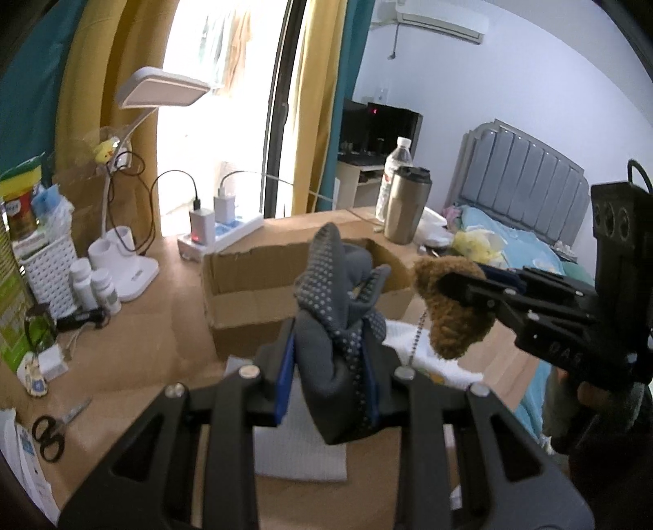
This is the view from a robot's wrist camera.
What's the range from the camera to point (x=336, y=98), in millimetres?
1008 mm
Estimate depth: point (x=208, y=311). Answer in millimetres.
225 mm
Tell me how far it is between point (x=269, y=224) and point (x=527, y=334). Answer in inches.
20.7 in
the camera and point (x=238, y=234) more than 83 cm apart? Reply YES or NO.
NO
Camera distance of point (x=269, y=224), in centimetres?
54.8 cm
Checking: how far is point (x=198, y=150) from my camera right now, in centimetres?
151.0 cm
